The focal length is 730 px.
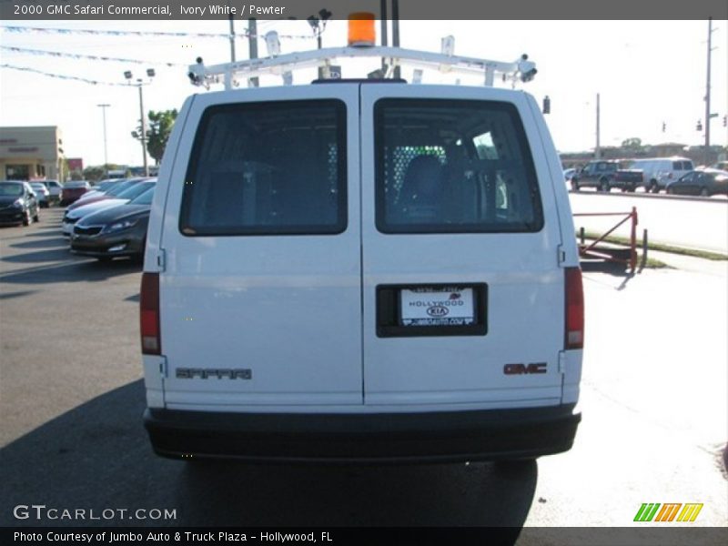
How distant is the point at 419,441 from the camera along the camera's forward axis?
10.7 ft

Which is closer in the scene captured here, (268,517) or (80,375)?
(268,517)

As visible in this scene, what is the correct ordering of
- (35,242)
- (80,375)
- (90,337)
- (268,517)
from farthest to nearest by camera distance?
(35,242), (90,337), (80,375), (268,517)

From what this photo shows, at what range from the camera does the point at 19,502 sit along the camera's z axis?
4078mm

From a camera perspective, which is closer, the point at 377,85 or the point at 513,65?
the point at 377,85

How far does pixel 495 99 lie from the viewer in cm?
346

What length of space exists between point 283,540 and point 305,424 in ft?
2.62

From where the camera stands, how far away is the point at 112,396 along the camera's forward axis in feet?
19.6

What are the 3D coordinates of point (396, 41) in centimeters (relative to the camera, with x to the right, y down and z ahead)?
(84, -600, 1895)

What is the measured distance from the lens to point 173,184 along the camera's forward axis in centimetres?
336

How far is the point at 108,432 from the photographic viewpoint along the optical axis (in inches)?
202

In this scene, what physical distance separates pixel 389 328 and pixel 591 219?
24287mm

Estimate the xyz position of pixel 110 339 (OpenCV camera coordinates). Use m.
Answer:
(-2.77, 0.73, 8.01)

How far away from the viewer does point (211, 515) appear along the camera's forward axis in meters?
3.90

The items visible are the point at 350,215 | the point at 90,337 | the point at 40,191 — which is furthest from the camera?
the point at 40,191

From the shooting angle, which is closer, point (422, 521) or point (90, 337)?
point (422, 521)

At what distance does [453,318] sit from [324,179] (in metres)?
0.87

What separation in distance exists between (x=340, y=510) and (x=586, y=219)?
23897 millimetres

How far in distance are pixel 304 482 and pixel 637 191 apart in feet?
179

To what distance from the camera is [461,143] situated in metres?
3.73

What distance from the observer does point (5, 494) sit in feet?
13.7

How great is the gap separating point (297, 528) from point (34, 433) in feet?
7.92

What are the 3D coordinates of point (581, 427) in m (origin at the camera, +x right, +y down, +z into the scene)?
(1.56, 1.10, 5.24)
